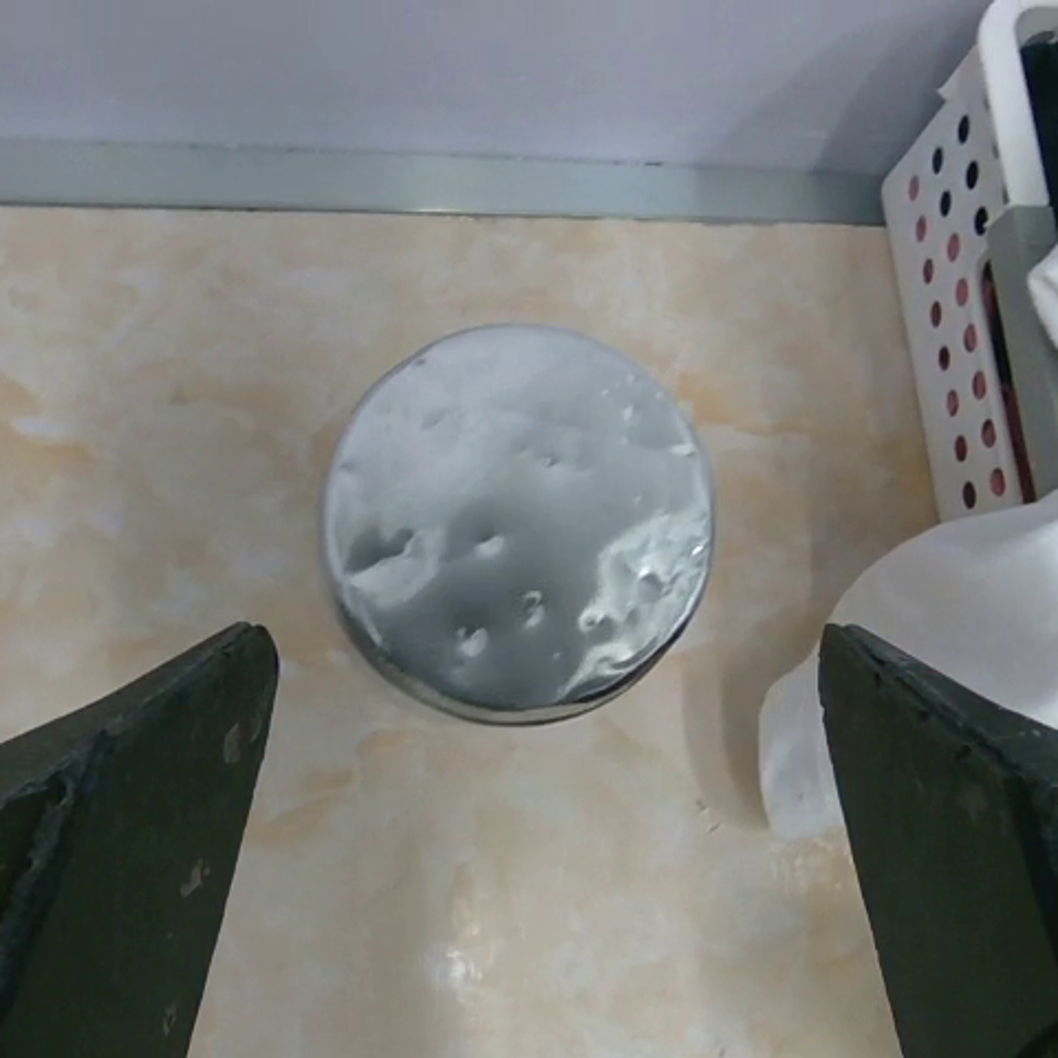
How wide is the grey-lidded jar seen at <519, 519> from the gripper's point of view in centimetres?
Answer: 5.5 centimetres
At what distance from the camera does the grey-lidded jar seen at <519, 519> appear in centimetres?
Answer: 13.4 centimetres
